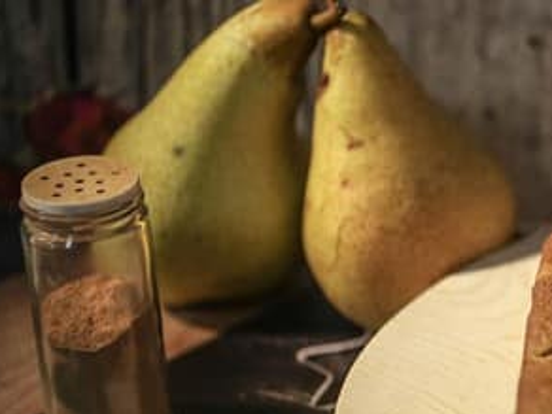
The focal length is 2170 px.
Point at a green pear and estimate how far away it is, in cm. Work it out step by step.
Position in the image: (390, 182)
Endpoints: (356, 12), (409, 299)
Size in pixels = √((409 - 356)² + (299 - 12)²) = 292 px
Real size ≈ 11.2 cm
Distance from the camera = focal length · real size / size in pixels = 2170 · 11.2 / 292 = 83.2 cm
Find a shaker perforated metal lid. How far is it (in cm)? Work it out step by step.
Position in the image: (80, 186)
Endpoints: (23, 191), (138, 182)
Size in pixels = √((138 - 23)² + (191 - 182)²) = 115 px
Real size ≈ 4.0 cm
Distance from the camera = focal length · real size / size in pixels = 2170 · 4.0 / 115 = 75.5 cm
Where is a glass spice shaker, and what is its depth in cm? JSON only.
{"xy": [95, 307], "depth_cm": 75.5}
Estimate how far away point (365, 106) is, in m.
0.832
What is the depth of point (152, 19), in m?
0.957
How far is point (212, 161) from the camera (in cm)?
84.0
